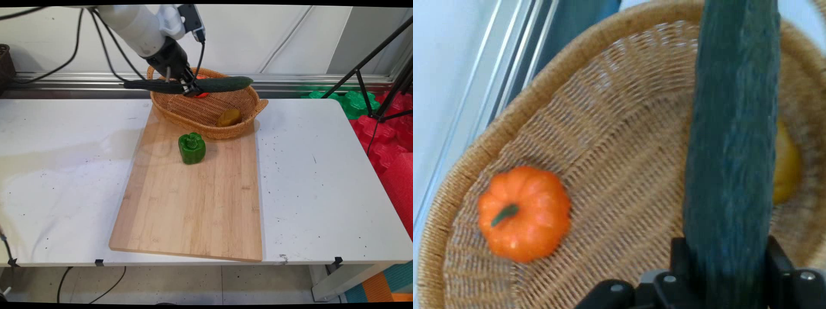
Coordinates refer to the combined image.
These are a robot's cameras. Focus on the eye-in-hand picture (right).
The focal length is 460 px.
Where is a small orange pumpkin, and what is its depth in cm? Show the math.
Position in the image: (523, 212)
Opposite edges: (524, 166), (524, 262)
Size in pixels = 262 − 166 = 96 px
True size ≈ 8.2 cm
Depth = focal length × true size / size in pixels = 460 × 8.2 / 96 = 39.3 cm
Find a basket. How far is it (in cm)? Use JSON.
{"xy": [622, 91], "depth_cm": 42.0}
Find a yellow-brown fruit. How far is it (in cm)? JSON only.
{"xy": [786, 164], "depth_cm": 32.2}
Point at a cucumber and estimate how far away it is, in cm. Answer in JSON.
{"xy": [732, 137], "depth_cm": 15.9}
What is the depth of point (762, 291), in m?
0.158
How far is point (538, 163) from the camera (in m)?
0.429
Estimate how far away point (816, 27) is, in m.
0.398
